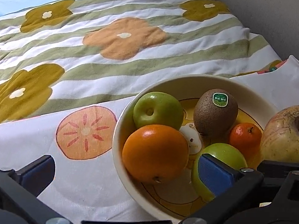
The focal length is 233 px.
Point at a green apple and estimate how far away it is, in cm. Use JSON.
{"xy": [156, 109], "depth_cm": 23.2}
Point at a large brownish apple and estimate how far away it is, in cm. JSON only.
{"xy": [298, 137], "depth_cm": 13.5}
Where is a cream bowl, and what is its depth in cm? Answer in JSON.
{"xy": [192, 79], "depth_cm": 29.0}
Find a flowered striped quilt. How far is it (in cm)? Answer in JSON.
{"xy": [98, 50], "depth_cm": 74.3}
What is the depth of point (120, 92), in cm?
60.2
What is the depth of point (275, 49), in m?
0.84
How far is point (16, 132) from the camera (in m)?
0.30
